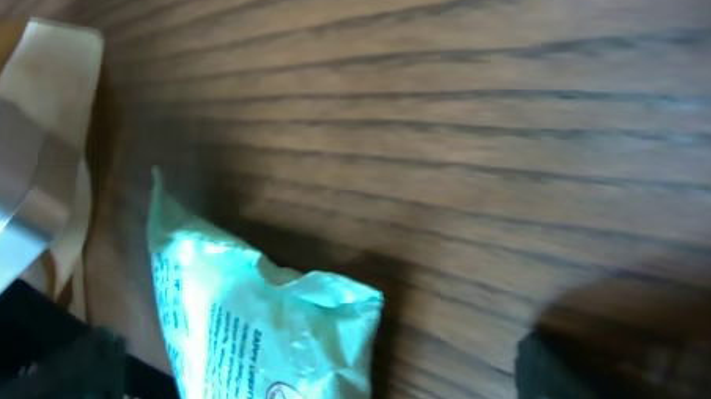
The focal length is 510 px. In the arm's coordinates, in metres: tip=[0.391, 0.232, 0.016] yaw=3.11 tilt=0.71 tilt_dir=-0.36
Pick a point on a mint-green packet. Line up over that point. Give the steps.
Mint-green packet: at (268, 327)
Spot straight below the gripper: (346, 347)
Gap right in the image ≈ -0.018 m
Gap up in the image ≈ -0.001 m
Image right, in the arm's axes = (cos(yaw), sin(yaw)) = (cos(3.11), sin(3.11)) = (-1.000, 0.032)
Image up, in the arm's axes = (-sin(yaw), cos(yaw)) = (-0.032, -1.000)
Move = gap right × image right + gap up × image up = -0.018 × (-1.000, 0.032) + (-0.001) × (-0.032, -1.000) = (0.018, 0.000) m
Goal = tip + move = (0.391, 0.232) + (0.018, 0.000) = (0.409, 0.232) m
Length of the move = √(0.018² + 0.000²) = 0.018 m
Lined up before the move (within 0.02 m)? 0.018 < 0.02, so yes
